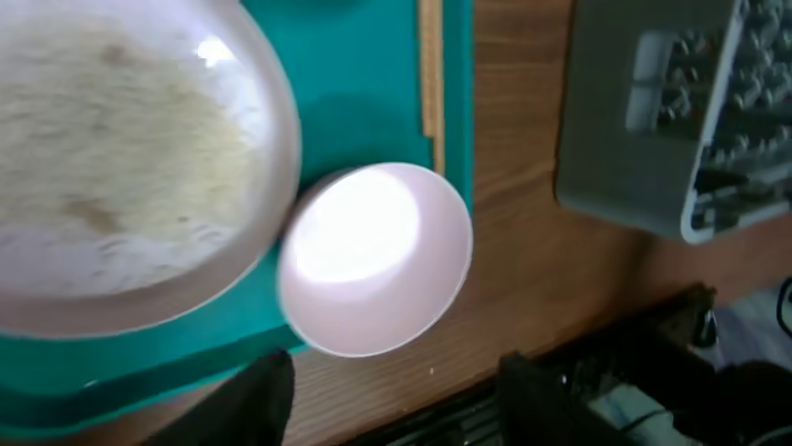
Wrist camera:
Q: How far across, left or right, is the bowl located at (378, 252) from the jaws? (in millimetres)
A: 13 mm to the left.
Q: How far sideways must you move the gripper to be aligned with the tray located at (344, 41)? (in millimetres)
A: 29 mm to the left.
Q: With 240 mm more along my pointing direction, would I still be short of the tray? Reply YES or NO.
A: NO.
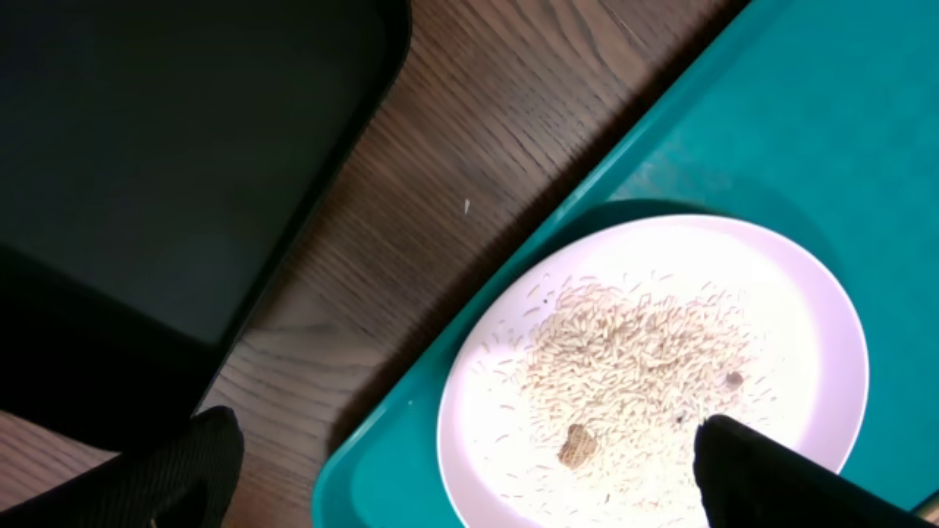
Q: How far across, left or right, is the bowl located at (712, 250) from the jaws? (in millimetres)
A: 96 mm to the right.
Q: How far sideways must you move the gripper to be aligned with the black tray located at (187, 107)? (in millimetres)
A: 103 mm to the left.
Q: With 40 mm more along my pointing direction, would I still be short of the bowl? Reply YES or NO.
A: YES.
